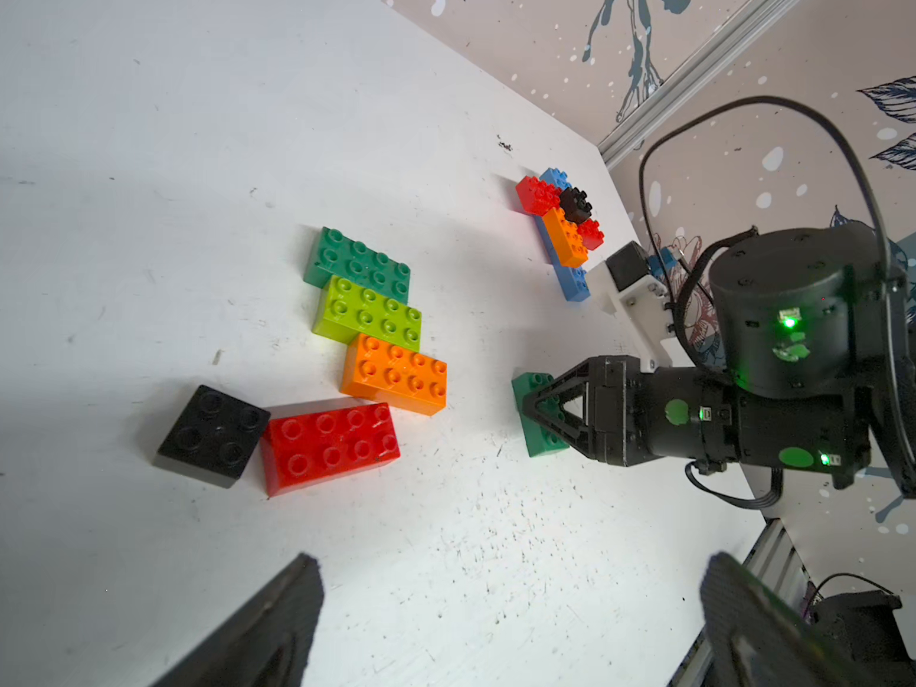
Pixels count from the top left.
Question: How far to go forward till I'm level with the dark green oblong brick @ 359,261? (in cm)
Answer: About 19.4 cm, forward only.

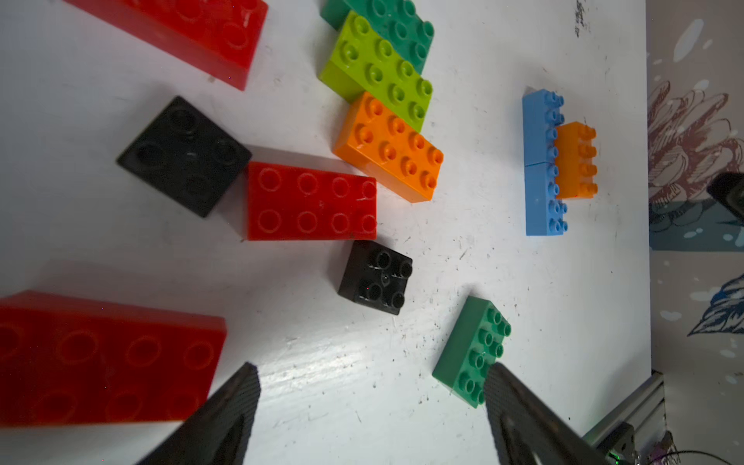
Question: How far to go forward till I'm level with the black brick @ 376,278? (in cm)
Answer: About 5.1 cm, forward only.

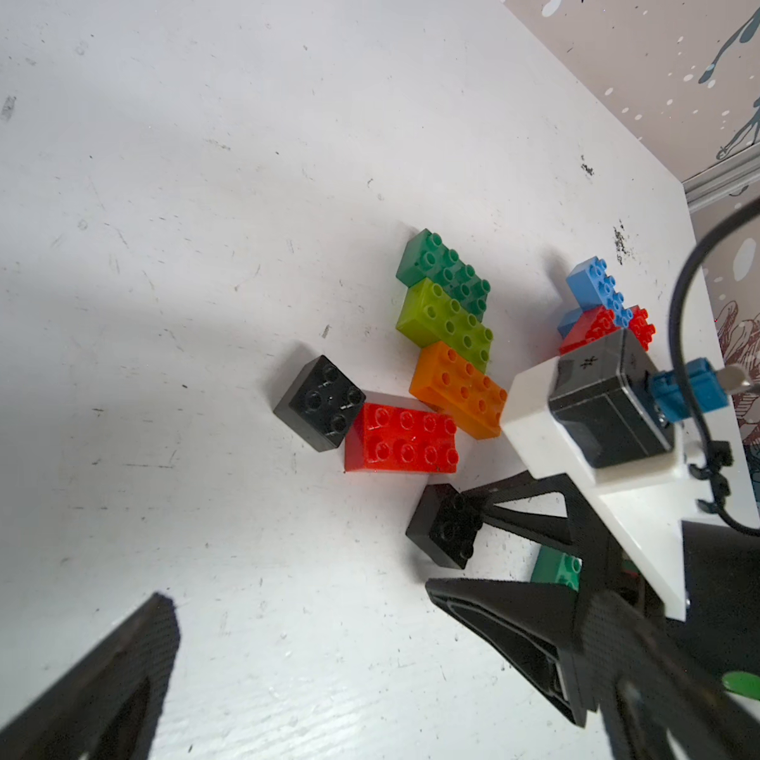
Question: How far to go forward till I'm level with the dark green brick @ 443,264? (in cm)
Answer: About 21.7 cm, forward only.

